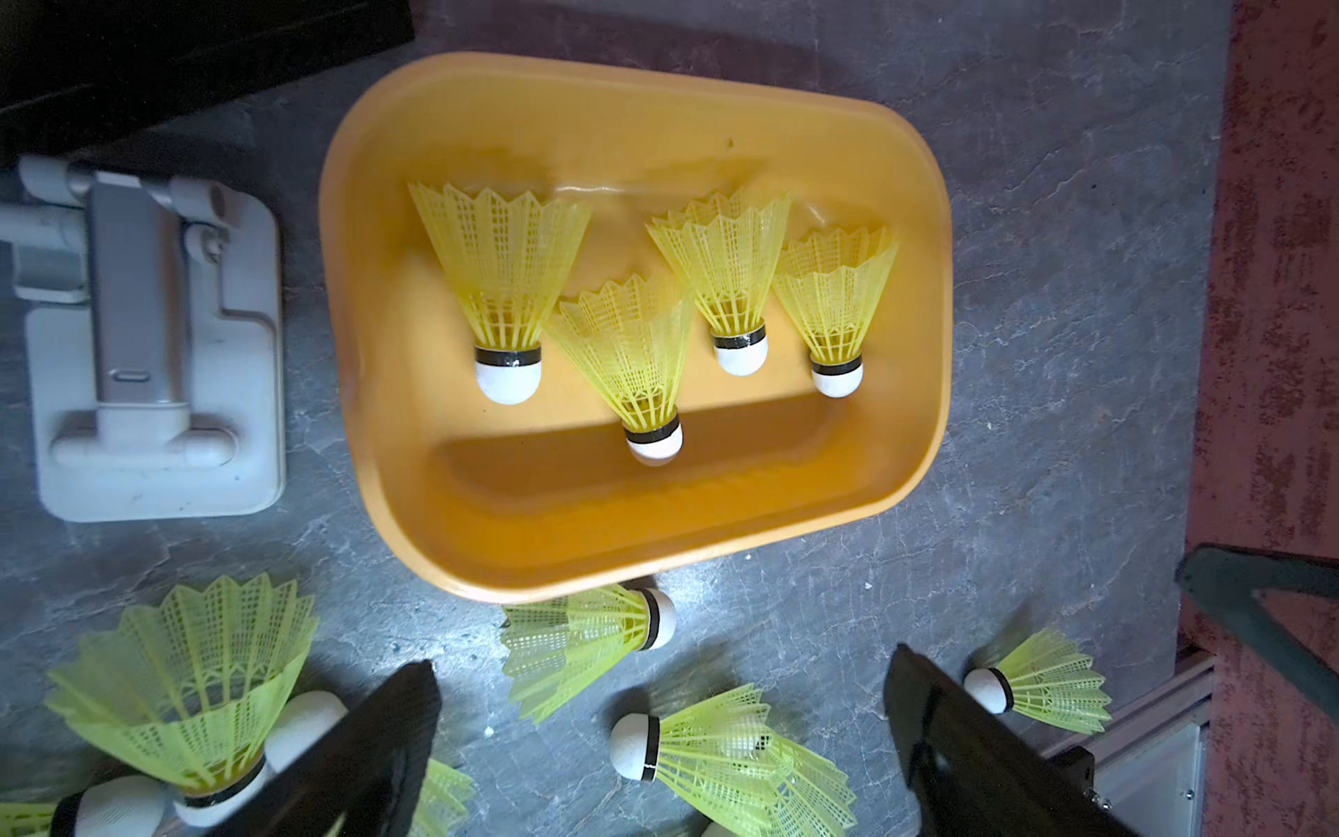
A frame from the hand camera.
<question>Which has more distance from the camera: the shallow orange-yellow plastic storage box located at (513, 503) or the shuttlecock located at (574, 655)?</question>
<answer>the shallow orange-yellow plastic storage box</answer>
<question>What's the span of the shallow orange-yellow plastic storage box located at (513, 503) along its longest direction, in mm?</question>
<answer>~243 mm</answer>
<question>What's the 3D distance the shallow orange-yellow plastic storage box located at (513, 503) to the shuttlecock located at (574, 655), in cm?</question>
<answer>~6.9 cm</answer>
